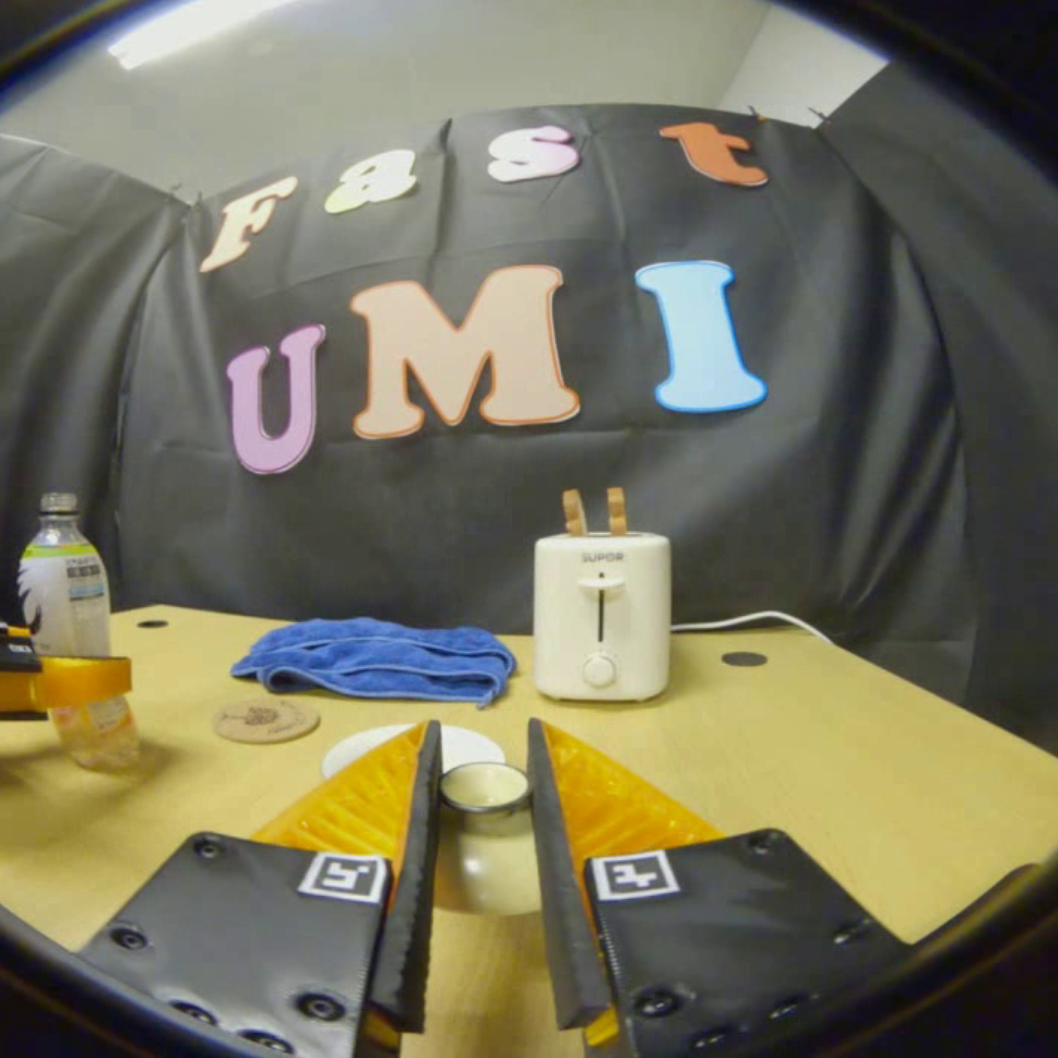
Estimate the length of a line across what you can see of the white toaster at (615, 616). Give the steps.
Actual size ≈ 12.9 cm
Opposite edges: (534, 616), (670, 616)
Apparent size = 670 - 534 = 136 px
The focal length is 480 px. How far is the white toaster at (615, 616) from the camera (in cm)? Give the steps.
Distance = focal length * actual size / apparent size = 480 * 12.9 / 136 = 45.5 cm
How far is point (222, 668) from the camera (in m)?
0.51
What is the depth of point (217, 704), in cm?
39.7
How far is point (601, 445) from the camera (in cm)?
74.7
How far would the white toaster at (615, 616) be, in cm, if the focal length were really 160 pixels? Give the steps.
Distance = focal length * actual size / apparent size = 160 * 12.9 / 136 = 15.2 cm
